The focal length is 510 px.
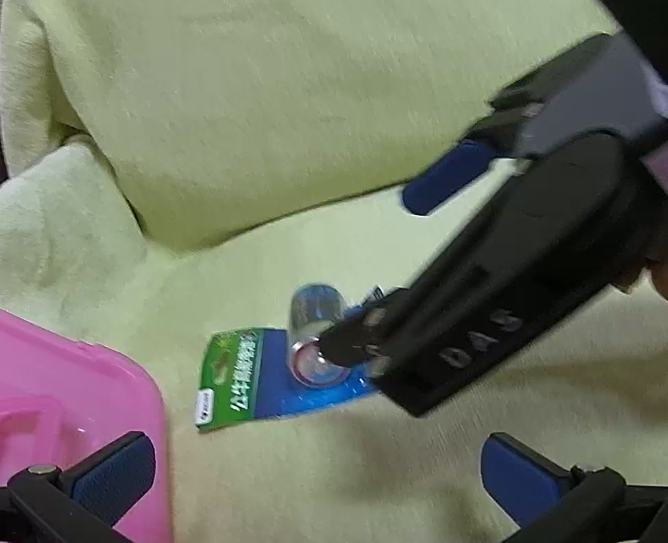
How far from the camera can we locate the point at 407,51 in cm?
42.1

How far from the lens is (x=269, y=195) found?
1.607 ft

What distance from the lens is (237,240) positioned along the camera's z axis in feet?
1.657

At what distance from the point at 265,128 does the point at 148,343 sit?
0.714ft

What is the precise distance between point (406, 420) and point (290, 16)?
1.162 ft

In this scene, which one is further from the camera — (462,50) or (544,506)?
(462,50)

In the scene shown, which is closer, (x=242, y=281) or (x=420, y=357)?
(x=420, y=357)

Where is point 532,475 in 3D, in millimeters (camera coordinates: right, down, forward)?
(45, 44, 101)

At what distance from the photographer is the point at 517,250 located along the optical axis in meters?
0.109

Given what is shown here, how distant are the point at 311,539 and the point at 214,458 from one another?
0.075 meters

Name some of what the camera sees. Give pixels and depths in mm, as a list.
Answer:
- green-covered sofa seat (627,420): 174 mm

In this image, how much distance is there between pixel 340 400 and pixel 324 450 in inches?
1.13

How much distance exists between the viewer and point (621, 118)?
0.100 m

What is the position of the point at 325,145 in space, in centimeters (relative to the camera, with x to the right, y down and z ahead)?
(-0.8, -11.6, 46.1)

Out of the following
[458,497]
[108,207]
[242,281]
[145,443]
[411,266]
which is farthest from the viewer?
[108,207]

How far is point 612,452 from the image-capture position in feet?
0.540

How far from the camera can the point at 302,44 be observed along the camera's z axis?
16.47 inches

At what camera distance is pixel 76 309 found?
1.314 feet
